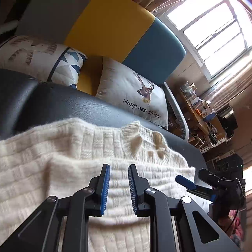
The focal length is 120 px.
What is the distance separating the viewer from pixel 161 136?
0.999 feet

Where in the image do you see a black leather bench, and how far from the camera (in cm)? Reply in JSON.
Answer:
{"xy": [79, 104], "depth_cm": 22.3}

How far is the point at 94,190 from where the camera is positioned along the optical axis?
0.071 meters

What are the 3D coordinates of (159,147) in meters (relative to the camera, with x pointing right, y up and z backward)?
(0.088, -0.054, -0.295)

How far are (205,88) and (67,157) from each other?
175.3 centimetres

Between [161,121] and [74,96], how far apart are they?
622mm

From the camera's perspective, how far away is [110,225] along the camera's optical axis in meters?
0.115

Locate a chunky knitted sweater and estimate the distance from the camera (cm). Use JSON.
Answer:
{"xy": [44, 167], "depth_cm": 10.6}

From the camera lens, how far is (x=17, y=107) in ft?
0.440

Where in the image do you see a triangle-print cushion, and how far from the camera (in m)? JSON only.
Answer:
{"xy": [40, 58], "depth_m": 0.320}

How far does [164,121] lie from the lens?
763 millimetres

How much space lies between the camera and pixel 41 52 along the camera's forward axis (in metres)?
0.325

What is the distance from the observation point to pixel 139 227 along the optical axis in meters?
0.144

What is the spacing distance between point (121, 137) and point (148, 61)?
2.244 ft

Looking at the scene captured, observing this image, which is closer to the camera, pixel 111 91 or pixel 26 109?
pixel 26 109

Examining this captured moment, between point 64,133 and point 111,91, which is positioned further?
point 111,91

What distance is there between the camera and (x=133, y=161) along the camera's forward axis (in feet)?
0.675

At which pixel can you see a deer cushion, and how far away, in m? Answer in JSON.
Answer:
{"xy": [137, 96], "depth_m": 0.617}

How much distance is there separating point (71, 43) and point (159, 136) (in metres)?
0.662

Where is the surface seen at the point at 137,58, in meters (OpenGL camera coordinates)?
(0.082, 0.437, -0.673)

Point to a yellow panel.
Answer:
(110, 29)

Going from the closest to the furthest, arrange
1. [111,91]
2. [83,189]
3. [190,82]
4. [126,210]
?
[83,189] < [126,210] < [111,91] < [190,82]
